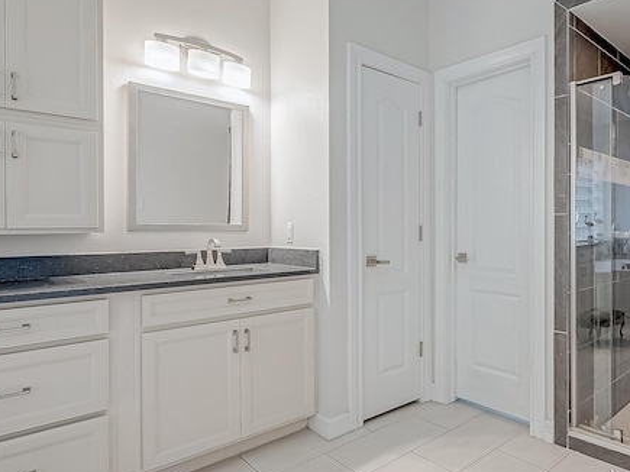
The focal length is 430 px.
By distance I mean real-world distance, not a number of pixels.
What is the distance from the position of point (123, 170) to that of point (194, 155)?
0.42 m

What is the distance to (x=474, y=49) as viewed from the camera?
2697mm

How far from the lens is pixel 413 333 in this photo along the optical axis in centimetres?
291

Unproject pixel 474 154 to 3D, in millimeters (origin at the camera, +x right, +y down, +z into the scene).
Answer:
(1082, -554, 2810)

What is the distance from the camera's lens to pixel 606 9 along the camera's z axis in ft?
7.11

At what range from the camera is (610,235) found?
2607 mm

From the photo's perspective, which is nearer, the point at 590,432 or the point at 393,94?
the point at 590,432

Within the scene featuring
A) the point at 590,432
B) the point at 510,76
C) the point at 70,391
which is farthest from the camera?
the point at 510,76

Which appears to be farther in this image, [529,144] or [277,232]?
[277,232]

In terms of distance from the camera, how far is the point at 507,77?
2607mm

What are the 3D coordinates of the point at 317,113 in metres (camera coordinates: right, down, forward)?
(0.03, -0.74, 2.58)

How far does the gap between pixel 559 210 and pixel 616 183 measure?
2.60ft

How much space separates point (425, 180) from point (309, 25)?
1249mm

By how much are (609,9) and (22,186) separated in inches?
118

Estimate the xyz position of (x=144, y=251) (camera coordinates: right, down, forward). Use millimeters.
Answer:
(-953, 82, 2545)

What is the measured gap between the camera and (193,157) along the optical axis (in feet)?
8.92

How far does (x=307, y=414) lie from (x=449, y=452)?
81 cm

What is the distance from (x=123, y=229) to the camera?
2492 mm

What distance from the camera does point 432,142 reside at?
9.65 feet

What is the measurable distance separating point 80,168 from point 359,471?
6.39ft

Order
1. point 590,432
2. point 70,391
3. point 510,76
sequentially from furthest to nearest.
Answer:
point 510,76
point 590,432
point 70,391

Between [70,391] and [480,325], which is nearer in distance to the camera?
[70,391]

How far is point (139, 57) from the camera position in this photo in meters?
2.52
